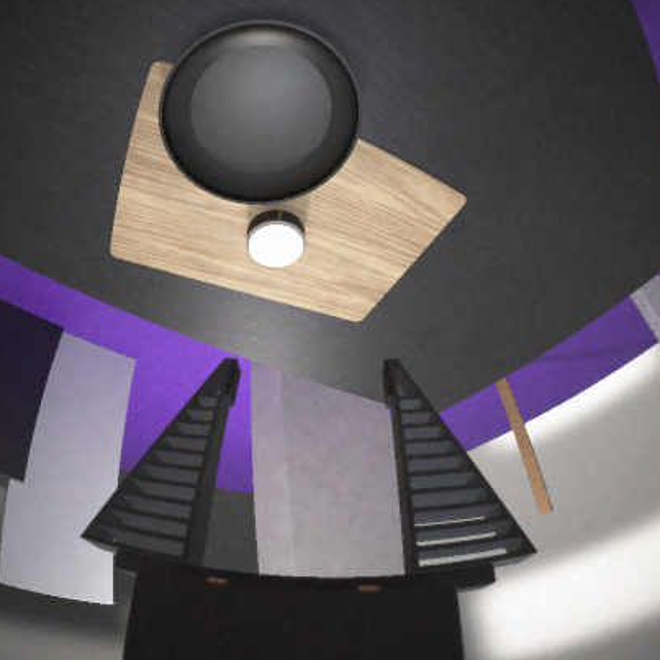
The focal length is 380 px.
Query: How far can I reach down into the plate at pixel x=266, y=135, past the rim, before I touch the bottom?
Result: 1.1 inches.
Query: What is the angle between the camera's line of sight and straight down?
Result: 53 deg.
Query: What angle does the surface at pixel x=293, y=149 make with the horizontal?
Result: 0 deg.
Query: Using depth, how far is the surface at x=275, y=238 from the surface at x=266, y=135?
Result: 5.7 inches.
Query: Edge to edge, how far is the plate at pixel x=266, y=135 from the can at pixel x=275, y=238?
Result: 1.0 inches.
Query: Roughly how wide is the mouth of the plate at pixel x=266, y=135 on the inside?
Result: 8.9 inches.
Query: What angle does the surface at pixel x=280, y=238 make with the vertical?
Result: 90 deg.
